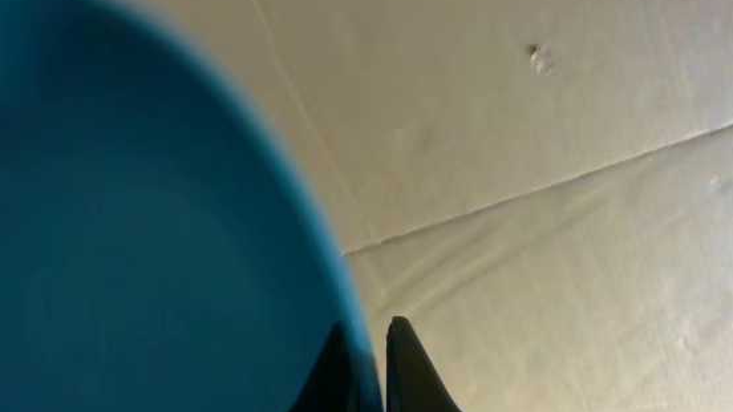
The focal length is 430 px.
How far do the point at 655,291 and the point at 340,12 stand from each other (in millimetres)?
376

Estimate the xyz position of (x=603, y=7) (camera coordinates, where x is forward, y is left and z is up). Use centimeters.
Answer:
(30.1, -17.1, 14.3)

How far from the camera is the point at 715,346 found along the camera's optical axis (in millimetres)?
405

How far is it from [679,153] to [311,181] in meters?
0.315

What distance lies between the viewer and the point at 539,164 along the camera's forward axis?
0.363 metres

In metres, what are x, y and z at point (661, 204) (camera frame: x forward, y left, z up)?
(0.358, -0.252, 0.002)

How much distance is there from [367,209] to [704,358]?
1.185 feet

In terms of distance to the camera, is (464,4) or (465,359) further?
(465,359)

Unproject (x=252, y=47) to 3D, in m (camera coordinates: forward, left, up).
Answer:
(0.369, 0.097, 0.137)

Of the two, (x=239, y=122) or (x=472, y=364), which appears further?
(x=472, y=364)

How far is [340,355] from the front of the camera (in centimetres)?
7.5

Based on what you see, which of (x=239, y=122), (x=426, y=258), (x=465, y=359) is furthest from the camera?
(x=465, y=359)

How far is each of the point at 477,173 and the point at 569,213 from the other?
3.52 inches

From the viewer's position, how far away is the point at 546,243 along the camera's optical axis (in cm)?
39.4

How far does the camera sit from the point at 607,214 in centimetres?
37.1

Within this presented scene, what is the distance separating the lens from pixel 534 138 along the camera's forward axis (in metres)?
0.354

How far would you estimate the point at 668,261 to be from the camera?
0.378 meters

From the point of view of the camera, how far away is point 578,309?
41.7cm

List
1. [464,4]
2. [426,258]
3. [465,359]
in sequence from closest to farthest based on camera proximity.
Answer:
[464,4], [426,258], [465,359]

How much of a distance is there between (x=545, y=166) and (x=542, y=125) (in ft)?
0.120

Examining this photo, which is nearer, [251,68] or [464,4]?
[464,4]

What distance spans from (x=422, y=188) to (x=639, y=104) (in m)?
0.186

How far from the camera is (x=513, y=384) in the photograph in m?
0.474
